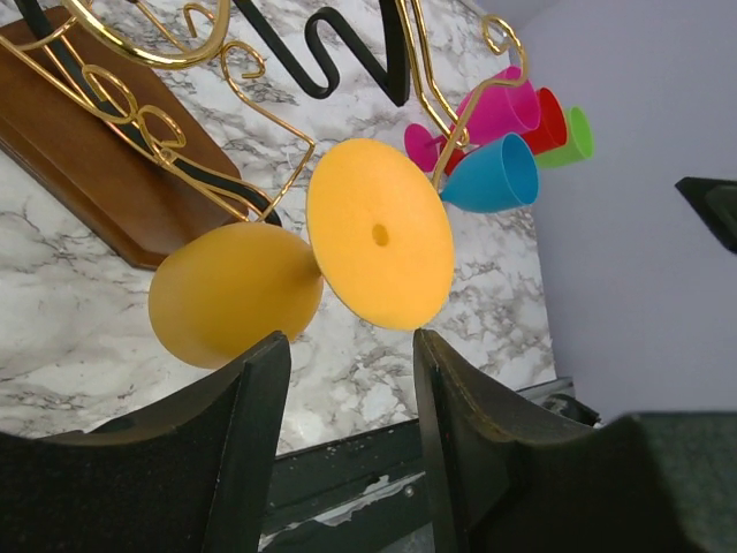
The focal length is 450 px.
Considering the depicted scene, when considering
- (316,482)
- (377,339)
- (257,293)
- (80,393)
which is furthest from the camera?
(377,339)

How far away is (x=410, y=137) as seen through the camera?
2.128 ft

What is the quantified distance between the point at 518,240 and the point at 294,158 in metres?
0.49

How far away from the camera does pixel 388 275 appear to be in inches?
6.63

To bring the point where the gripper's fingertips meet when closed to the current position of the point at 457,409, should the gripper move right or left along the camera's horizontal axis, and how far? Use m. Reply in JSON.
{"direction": "right", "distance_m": 0.023}

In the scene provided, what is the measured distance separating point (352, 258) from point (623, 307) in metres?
0.79

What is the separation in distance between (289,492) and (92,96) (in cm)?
37.7

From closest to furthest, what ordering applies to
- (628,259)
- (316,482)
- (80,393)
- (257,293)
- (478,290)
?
(257,293) < (80,393) < (316,482) < (478,290) < (628,259)

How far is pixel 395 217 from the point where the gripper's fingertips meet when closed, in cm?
5.5

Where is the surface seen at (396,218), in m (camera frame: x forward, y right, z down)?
(0.178, 0.009, -0.025)

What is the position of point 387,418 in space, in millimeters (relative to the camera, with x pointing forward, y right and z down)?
(532, 17, 160)

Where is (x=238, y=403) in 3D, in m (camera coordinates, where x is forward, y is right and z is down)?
(0.091, -0.027, 0.025)

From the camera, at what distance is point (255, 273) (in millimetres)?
218

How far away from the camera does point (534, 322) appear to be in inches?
32.37

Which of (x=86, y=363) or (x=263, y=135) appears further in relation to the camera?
(x=263, y=135)

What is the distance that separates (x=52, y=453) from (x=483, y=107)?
0.58 meters

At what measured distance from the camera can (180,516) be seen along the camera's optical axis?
2.53 inches

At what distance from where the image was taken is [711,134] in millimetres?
717

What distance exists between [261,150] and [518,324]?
0.53m

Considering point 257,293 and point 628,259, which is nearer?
point 257,293

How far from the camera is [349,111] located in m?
0.57

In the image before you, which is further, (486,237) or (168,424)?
(486,237)

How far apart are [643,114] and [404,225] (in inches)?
31.97

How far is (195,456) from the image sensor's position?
0.227 feet

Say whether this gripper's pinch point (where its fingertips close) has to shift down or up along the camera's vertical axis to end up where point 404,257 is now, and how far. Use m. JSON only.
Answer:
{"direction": "up", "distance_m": 0.028}

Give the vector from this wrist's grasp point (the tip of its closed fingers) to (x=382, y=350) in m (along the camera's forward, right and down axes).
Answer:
(0.396, 0.019, 0.064)

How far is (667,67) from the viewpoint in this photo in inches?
30.08
